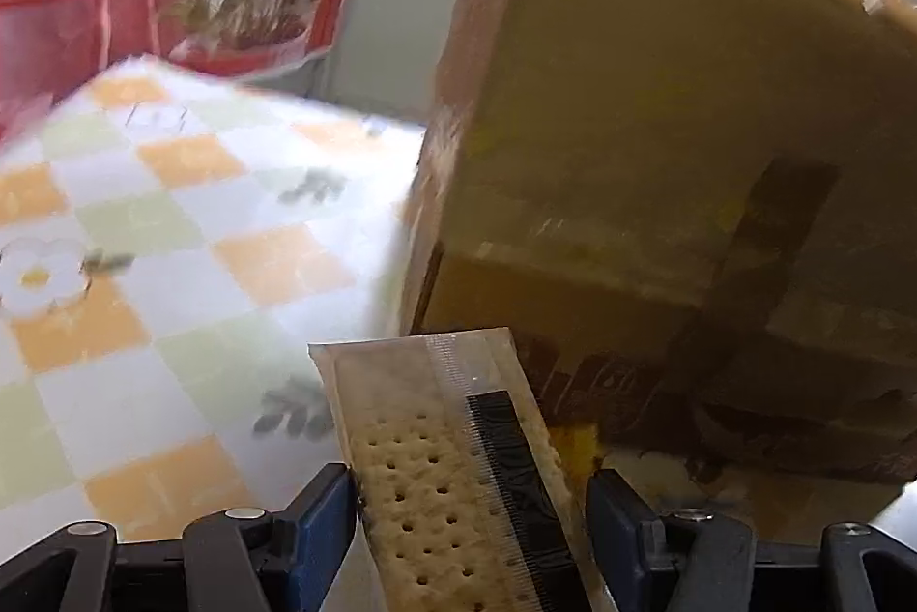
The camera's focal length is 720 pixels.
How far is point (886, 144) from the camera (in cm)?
21.3
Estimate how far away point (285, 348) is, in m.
0.302
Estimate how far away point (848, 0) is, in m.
0.182
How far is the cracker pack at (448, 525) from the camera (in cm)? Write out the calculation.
Real size ≈ 4.2 cm
Edge pixels: (369, 546), (572, 494)
Size in the image = √((572 - 369)² + (546 - 494)²) = 210 px
Depth = focal length · real size / size in the image = 720 · 4.2 / 210 = 14.4 cm
